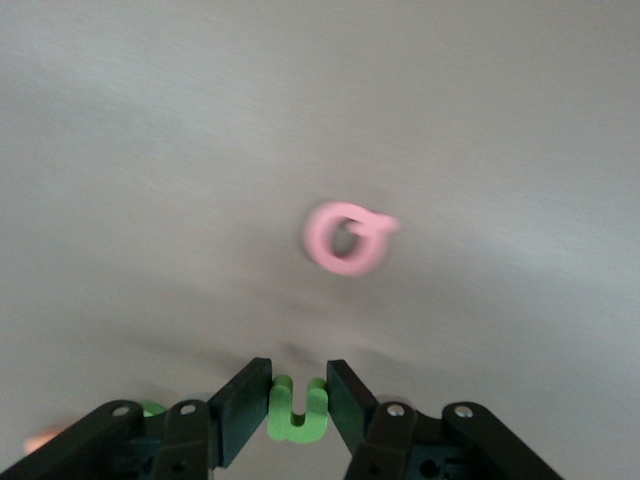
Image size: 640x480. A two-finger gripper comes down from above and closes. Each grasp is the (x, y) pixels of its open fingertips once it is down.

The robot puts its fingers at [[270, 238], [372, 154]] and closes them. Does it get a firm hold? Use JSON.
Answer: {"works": false, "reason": "slips"}

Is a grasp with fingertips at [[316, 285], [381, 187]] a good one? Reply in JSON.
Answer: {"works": true}

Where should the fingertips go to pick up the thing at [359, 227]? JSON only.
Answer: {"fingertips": [[297, 273], [402, 194]]}

